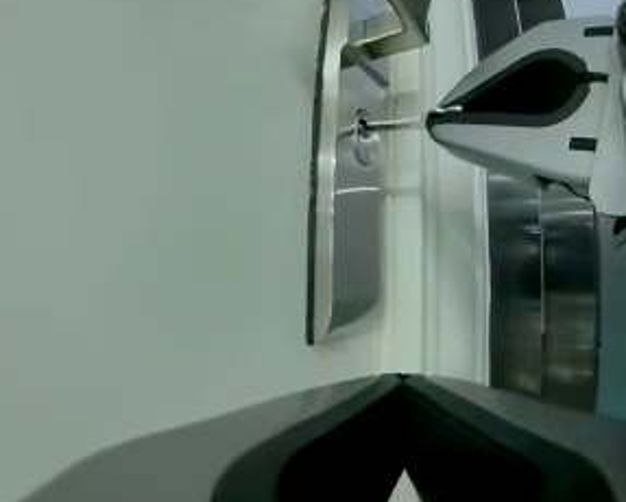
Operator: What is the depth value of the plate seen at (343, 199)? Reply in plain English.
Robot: Somewhere near 193 mm.
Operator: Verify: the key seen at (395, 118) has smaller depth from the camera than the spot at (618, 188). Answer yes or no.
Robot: No.
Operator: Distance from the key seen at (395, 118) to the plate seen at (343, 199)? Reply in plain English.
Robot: Estimated: 93 mm.
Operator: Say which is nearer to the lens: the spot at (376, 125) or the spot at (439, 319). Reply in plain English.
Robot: I'd say the spot at (376, 125).
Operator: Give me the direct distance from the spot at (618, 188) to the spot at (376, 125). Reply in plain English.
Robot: That's roughly 159 mm.
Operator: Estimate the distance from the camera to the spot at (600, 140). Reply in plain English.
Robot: Its depth is about 94 mm.
